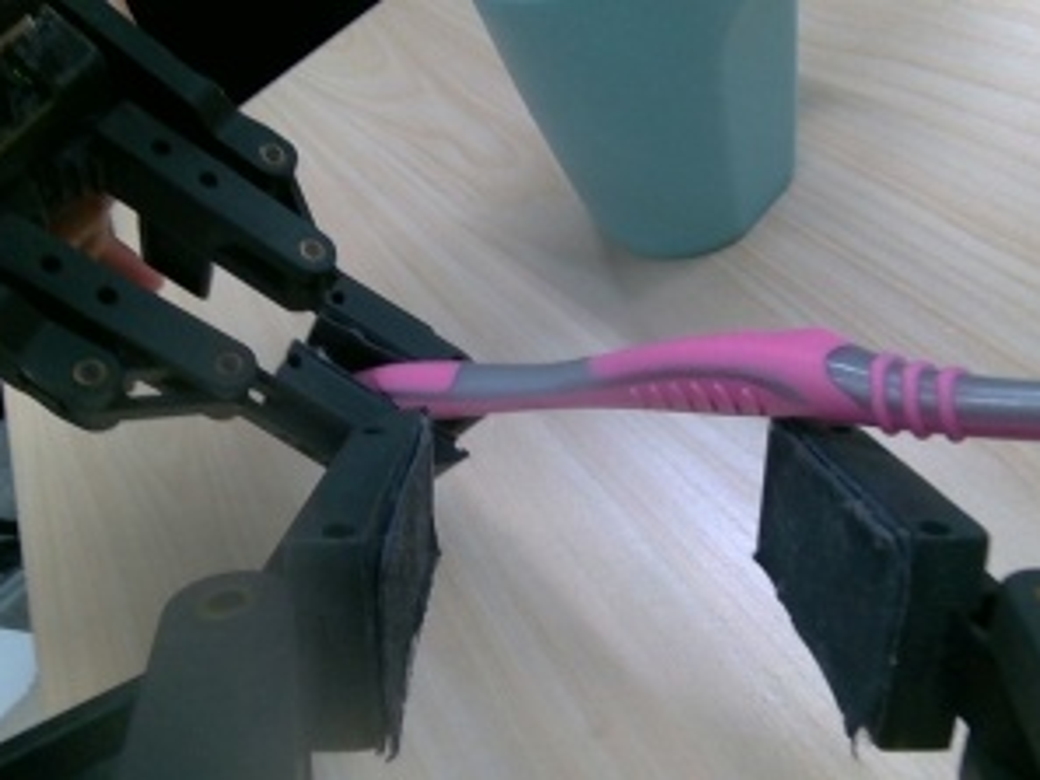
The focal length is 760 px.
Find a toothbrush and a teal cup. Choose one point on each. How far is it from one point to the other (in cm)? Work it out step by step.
Toothbrush: pixel (667, 376), depth ≈ 10.4 cm
Teal cup: pixel (646, 106), depth ≈ 20.0 cm
Difference across the image ≈ 7.8 cm
Depth difference = 20.0 - 10.4 = 9.6 cm
Straight-line distance = √(difference across the image² + depth difference²) = √(7.8² + 9.6²) = 12.4 cm
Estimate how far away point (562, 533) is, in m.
0.216
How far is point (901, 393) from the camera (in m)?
0.085
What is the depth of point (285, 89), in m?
0.444
